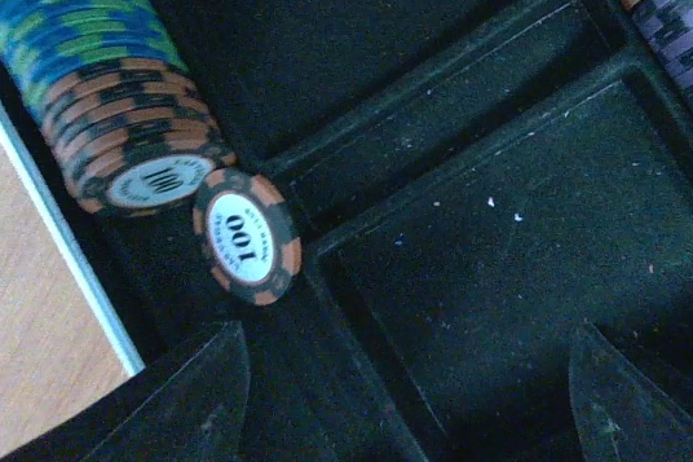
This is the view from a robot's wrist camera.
the chip at x=243, y=224 distance (gripper tips): 69 mm
